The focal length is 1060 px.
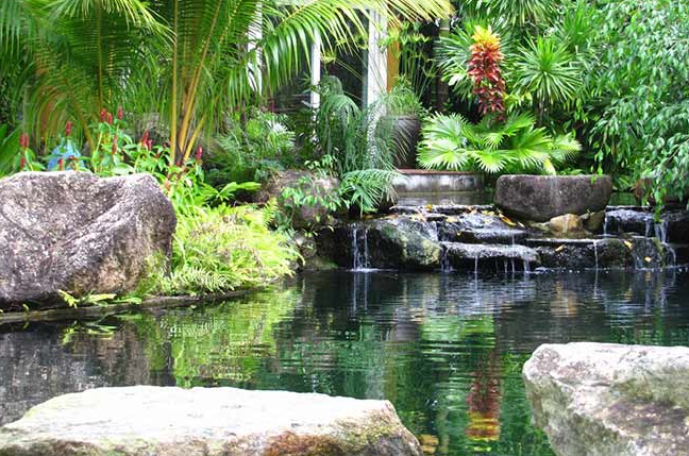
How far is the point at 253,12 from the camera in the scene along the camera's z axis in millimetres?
11885

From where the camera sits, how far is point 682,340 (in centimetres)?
748

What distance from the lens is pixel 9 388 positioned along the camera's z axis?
567cm

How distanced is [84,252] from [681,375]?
21.9ft

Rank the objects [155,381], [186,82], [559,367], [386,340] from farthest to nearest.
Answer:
[186,82] > [386,340] > [155,381] > [559,367]

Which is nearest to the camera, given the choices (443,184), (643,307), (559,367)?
(559,367)

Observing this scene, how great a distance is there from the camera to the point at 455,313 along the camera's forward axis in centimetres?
902

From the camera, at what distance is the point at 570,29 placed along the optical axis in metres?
17.5

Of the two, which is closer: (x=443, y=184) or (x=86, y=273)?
(x=86, y=273)

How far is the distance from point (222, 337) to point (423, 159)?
387 inches

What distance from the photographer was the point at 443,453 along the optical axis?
438 centimetres

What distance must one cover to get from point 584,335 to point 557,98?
9.96 metres

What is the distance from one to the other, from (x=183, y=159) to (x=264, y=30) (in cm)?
183

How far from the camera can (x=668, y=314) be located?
889cm

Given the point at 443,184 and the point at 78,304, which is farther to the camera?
the point at 443,184

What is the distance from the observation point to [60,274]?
8.59 m

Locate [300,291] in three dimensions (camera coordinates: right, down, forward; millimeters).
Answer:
(-445, 644, 10709)

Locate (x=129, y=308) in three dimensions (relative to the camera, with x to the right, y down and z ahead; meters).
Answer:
(-1.83, 0.69, 9.06)

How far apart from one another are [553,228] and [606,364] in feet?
36.9

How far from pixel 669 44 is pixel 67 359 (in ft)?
28.0

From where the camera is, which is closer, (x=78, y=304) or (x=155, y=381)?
(x=155, y=381)

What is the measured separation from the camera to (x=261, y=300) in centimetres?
987

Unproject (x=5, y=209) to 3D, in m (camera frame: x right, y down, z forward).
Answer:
(-2.76, -0.15, 8.65)
